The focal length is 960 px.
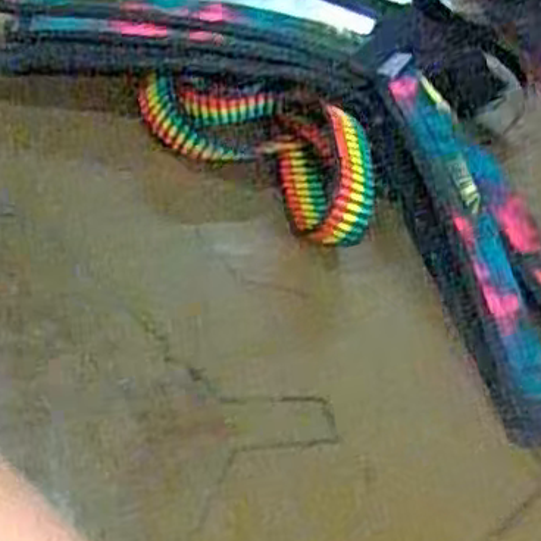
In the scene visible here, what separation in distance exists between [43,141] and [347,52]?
0.16 metres

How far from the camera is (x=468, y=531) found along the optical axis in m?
0.38

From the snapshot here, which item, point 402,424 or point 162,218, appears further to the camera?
point 162,218

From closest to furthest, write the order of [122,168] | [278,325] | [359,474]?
1. [359,474]
2. [278,325]
3. [122,168]

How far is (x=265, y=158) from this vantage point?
48.4 centimetres

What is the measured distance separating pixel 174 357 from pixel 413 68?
19.7 cm

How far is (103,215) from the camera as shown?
18.14 inches

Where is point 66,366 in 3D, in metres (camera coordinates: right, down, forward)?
(-0.086, 0.041, 0.404)

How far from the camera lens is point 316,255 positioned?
0.45 metres

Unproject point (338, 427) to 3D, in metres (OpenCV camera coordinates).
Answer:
(0.028, 0.065, 0.403)

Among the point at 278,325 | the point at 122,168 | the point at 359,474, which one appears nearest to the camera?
the point at 359,474

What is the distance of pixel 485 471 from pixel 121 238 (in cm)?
19.4

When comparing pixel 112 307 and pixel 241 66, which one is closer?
pixel 112 307

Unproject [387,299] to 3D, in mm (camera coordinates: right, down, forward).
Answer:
(53, 13, 442)

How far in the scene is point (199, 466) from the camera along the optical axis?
1.264 ft

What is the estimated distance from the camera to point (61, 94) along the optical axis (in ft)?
1.62

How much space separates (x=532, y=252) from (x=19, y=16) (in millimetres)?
292

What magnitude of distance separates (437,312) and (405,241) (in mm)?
39

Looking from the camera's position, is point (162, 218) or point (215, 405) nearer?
point (215, 405)

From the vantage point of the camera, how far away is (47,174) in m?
0.47

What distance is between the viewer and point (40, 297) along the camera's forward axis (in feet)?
1.40

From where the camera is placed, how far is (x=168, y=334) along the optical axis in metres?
0.42

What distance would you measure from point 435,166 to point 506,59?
119mm
